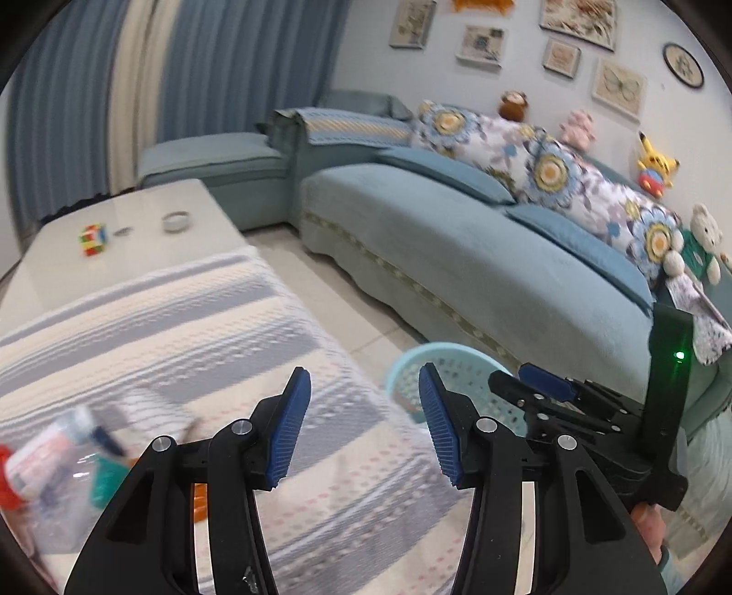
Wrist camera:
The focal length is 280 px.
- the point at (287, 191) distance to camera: 1.282 meters
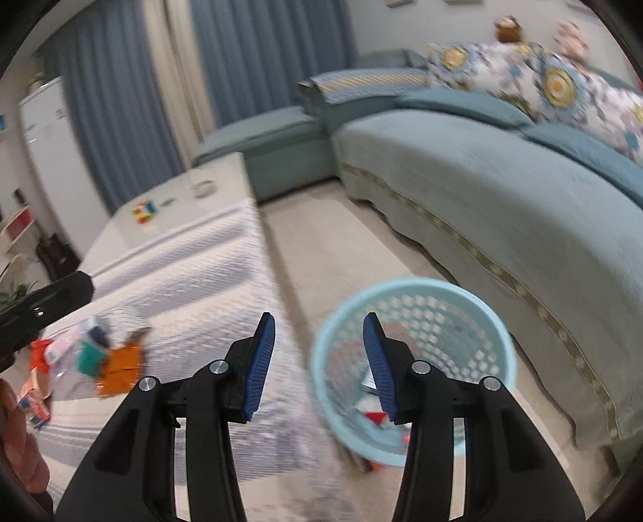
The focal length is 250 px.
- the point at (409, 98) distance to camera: 0.940 meters
